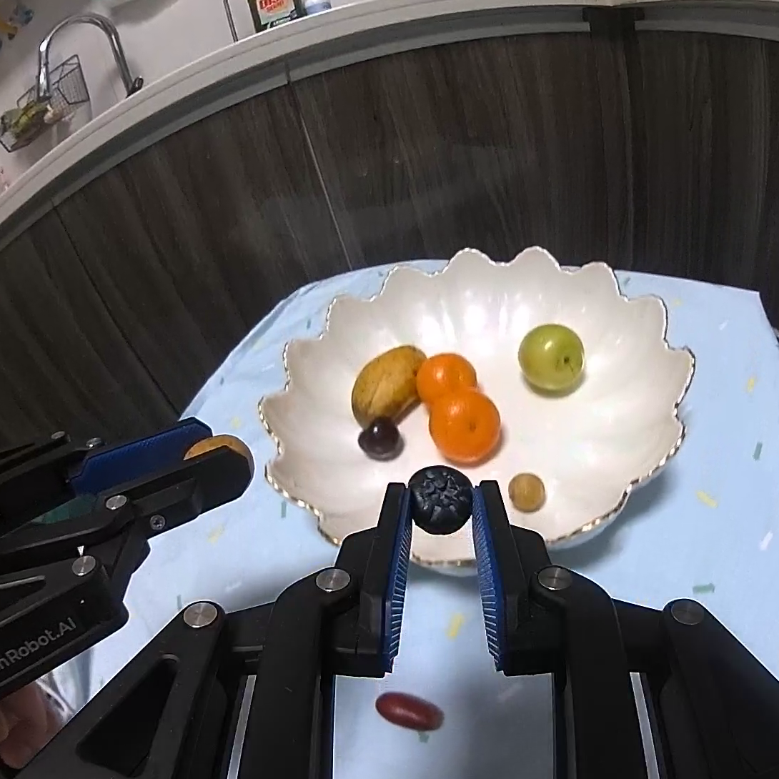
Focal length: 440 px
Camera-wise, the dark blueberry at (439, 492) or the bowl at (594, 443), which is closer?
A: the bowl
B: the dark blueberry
B
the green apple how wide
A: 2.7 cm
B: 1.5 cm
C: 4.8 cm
C
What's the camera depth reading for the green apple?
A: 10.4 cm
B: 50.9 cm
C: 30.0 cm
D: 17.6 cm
C
